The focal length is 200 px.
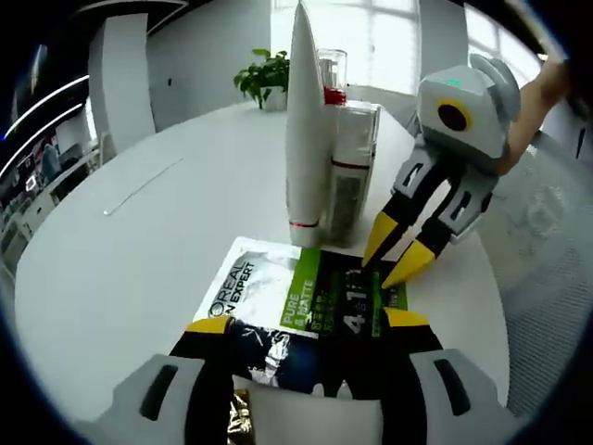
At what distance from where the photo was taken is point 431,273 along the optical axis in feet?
0.499

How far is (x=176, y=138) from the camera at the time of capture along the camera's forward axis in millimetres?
556

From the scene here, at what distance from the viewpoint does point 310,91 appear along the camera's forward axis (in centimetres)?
9.0

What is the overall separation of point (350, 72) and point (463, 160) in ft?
7.832

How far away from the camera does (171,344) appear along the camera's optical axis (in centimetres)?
10.2

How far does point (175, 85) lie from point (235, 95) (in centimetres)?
113.0

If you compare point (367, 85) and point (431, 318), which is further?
point (367, 85)

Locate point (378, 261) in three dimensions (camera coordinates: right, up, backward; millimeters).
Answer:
(69, -35, -162)

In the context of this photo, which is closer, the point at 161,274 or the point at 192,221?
the point at 161,274

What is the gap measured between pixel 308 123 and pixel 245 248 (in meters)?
0.122

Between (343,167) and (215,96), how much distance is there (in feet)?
9.560

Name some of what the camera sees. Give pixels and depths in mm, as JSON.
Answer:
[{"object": "pump bottles", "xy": [347, 167], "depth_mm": 129}, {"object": "sachet", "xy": [310, 296], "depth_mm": 138}, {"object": "plant", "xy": [265, 78], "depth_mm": 713}, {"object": "tube", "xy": [305, 130], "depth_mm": 106}, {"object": "white table", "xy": [139, 240], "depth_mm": 181}]

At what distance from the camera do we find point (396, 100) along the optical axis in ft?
5.775

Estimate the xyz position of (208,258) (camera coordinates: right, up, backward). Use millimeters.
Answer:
(-87, -34, -169)

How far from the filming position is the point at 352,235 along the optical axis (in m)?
0.173

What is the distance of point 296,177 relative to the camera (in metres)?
0.130

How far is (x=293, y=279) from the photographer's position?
150 mm

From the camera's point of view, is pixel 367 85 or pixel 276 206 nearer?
pixel 276 206
